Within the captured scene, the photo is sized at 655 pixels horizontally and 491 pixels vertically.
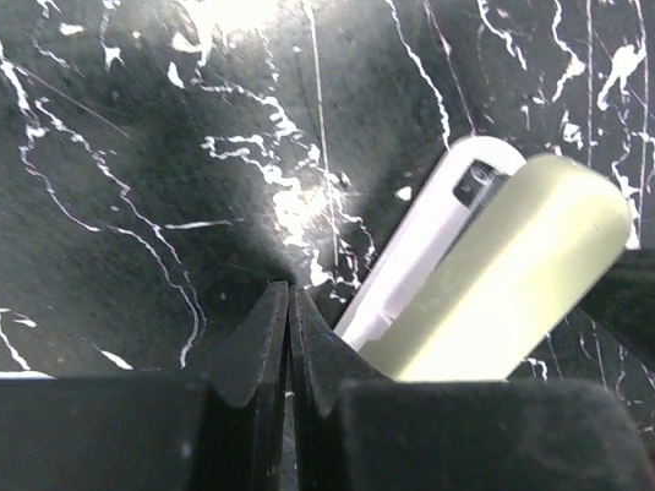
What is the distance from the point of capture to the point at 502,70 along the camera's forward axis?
147mm

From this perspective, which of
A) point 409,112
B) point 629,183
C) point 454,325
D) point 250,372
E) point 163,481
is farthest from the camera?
point 629,183

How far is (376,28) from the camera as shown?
0.133m

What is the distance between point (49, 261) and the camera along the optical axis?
0.420ft

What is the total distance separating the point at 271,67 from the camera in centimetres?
12.8

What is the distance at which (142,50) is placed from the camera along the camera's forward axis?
0.388ft

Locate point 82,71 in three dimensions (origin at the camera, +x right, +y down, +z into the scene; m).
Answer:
(-0.062, -0.044, 0.116)

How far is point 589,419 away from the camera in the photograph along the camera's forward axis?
0.112ft

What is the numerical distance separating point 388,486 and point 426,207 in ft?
0.405

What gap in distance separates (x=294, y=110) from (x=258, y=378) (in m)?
0.082

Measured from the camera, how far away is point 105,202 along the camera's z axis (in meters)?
0.127

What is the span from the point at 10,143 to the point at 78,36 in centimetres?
3.3

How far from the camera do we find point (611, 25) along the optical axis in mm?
153

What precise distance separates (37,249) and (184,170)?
0.046 m

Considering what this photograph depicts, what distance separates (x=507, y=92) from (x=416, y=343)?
0.274 feet

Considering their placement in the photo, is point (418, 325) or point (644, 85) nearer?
point (418, 325)

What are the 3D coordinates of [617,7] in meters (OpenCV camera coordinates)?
(0.089, -0.073, 0.151)

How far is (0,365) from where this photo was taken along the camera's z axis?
133 mm

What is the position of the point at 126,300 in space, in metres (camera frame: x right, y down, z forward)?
(-0.059, 0.016, 0.138)

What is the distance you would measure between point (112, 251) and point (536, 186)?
0.363 ft

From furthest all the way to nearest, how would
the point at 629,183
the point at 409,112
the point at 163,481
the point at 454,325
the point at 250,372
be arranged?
the point at 629,183
the point at 409,112
the point at 454,325
the point at 250,372
the point at 163,481

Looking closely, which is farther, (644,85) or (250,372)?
(644,85)
